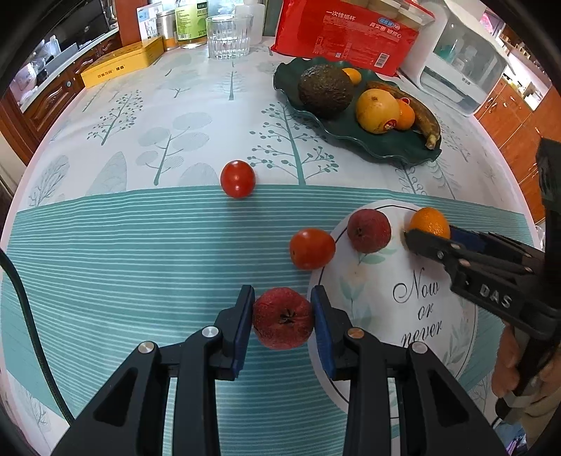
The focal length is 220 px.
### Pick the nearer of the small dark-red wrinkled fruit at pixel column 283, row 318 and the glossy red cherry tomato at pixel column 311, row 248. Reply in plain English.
The small dark-red wrinkled fruit is nearer the lens.

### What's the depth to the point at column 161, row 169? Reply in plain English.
It's roughly 168 mm from the lens.

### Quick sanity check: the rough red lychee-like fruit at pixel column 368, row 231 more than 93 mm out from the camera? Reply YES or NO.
YES

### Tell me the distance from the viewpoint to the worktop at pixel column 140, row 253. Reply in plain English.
Its depth is about 138 mm.

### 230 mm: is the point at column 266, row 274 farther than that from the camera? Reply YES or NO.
NO

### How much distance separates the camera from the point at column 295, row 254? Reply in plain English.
Close to 135 mm.

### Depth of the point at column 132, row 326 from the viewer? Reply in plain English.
Roughly 117 mm.

